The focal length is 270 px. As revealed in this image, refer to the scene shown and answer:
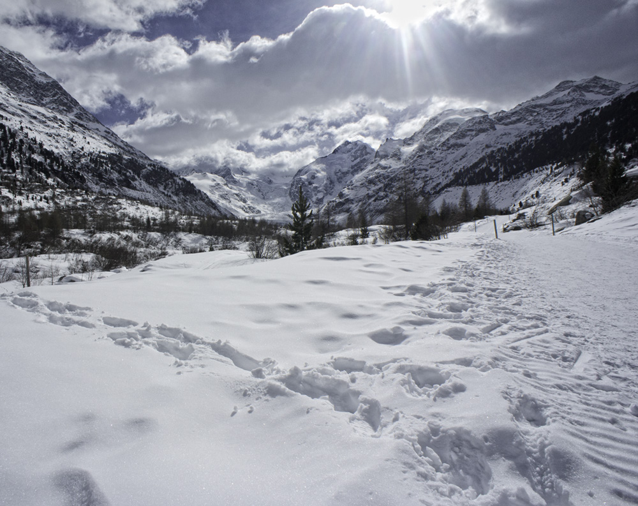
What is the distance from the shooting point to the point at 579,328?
408 centimetres

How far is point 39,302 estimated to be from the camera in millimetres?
4410

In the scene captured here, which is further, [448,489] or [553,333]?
[553,333]

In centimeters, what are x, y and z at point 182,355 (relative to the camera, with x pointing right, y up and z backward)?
(-169, -127, -330)

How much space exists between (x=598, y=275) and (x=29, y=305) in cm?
1234

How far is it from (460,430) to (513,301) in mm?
4255

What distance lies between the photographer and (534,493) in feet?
5.78

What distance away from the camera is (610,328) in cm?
403

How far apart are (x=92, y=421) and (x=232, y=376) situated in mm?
1155

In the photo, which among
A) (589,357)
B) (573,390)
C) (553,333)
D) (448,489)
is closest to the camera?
(448,489)

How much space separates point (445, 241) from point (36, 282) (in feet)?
112

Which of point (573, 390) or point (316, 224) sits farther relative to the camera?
point (316, 224)

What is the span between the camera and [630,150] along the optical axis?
247 ft

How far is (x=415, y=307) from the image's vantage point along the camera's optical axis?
5.06m

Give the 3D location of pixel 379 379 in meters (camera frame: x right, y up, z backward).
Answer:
(0.65, -1.36, -2.86)

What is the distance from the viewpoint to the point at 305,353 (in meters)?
3.46

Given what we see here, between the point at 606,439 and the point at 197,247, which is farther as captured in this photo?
the point at 197,247

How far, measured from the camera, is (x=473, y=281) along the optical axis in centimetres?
697

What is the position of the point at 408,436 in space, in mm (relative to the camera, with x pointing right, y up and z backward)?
(716, -1468, -2135)

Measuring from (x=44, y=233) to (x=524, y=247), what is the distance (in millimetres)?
71299

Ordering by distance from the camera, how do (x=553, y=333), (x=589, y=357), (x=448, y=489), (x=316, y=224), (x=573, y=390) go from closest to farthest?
(x=448, y=489)
(x=573, y=390)
(x=589, y=357)
(x=553, y=333)
(x=316, y=224)

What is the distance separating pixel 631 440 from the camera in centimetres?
218

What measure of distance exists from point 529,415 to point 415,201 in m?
30.0
